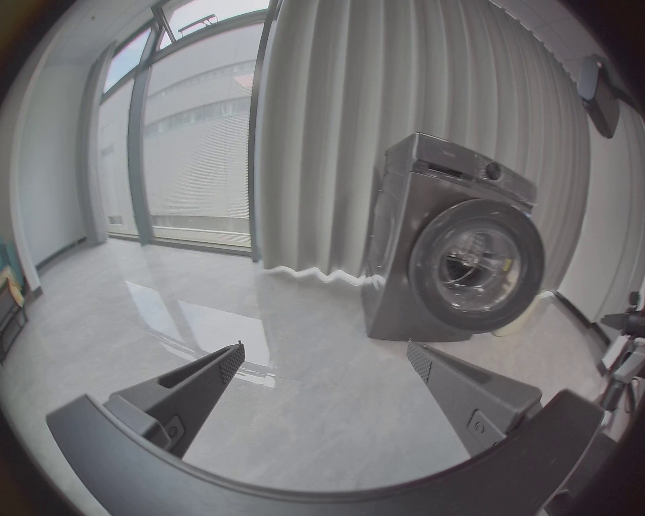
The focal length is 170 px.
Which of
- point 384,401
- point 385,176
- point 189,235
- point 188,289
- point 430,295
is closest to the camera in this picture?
point 384,401

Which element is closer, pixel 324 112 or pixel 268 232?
pixel 324 112

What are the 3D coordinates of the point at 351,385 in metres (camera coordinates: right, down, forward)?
(0.107, 0.471, 0.541)

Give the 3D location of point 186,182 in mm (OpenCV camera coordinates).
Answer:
(-1182, -653, 1207)

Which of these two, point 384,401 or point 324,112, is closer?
point 384,401

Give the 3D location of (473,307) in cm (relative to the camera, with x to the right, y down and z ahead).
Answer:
(67.3, 22.7, 60.4)

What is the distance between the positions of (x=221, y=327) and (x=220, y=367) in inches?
32.61

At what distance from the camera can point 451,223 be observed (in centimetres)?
47.7

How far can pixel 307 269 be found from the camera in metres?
1.253

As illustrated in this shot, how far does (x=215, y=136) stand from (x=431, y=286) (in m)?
1.651

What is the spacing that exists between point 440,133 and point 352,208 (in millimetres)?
688

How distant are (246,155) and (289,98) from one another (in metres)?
0.501

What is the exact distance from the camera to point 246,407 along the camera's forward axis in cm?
42.8

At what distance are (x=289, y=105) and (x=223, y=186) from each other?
787mm

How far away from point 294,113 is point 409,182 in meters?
0.773

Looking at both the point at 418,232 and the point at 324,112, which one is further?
the point at 324,112

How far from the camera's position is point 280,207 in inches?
41.54

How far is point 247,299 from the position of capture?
922 mm

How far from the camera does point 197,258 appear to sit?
4.199ft

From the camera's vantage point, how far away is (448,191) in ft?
1.447

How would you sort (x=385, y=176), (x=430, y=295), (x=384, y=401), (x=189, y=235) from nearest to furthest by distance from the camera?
(x=384, y=401) < (x=430, y=295) < (x=385, y=176) < (x=189, y=235)

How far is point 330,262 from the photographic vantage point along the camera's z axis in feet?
3.774

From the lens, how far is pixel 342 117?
0.761 m
